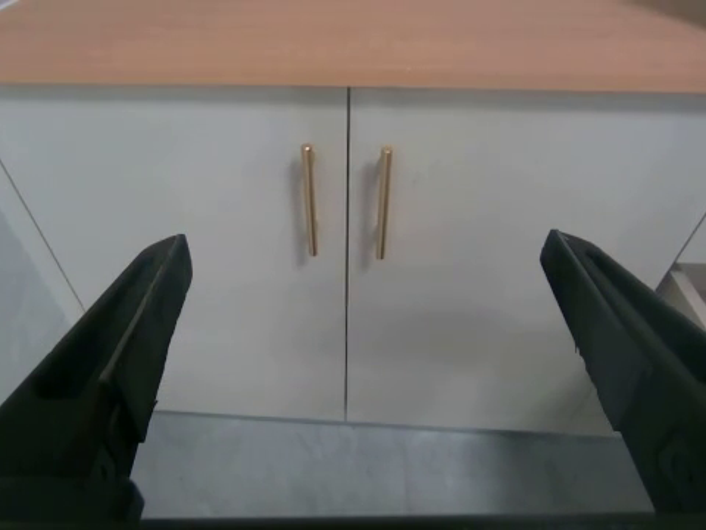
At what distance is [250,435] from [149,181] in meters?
0.61

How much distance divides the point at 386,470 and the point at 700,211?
0.68 metres

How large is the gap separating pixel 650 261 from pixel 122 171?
0.64 m

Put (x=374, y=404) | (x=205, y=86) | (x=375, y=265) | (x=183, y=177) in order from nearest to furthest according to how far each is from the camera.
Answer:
(x=205, y=86) < (x=183, y=177) < (x=375, y=265) < (x=374, y=404)

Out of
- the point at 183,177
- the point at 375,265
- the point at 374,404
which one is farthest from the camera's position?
the point at 374,404

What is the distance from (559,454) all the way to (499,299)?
500 mm

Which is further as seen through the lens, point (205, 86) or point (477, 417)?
point (477, 417)

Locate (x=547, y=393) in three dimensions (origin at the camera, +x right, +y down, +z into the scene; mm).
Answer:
(326, 216, 800)

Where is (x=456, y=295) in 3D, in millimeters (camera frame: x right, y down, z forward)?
(137, 40, 640)

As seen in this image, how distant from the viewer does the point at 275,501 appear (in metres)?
0.87

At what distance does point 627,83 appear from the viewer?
1.383 ft

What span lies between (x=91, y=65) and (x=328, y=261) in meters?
0.33

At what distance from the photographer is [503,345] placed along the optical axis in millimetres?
713

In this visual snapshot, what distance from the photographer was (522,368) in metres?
0.75

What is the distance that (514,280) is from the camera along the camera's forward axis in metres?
0.62

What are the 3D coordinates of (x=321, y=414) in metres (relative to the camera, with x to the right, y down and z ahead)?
(-0.060, 0.275, 0.865)

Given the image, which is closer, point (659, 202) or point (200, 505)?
point (659, 202)

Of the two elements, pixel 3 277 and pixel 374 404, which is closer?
pixel 3 277

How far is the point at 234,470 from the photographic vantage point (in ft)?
2.97

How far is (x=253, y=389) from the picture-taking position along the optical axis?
812mm

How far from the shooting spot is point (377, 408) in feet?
2.79

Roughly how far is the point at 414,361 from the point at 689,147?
447mm

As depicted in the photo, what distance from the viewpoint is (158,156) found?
19.56 inches
